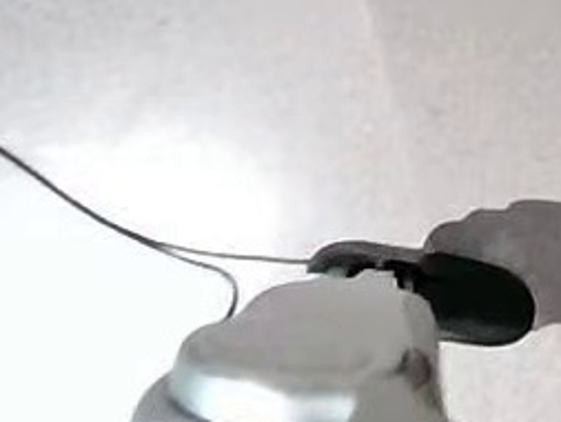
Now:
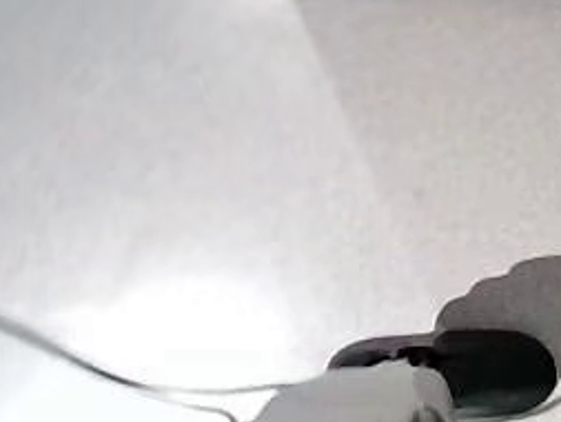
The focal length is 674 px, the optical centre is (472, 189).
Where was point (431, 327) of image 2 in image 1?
[420, 244]
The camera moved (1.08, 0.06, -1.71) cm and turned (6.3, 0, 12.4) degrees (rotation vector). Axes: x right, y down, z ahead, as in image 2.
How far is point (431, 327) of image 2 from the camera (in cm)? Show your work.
Same point in image 1: (420, 244)
Lens distortion: small
Corrected for the turn = (420, 244) rotated by (-6.3, 0, -12.4) degrees = (440, 329)
Parallax in x = 440 - 431 = 9 px, too small to triangulate
Estimated depth ≈ 63.1 cm
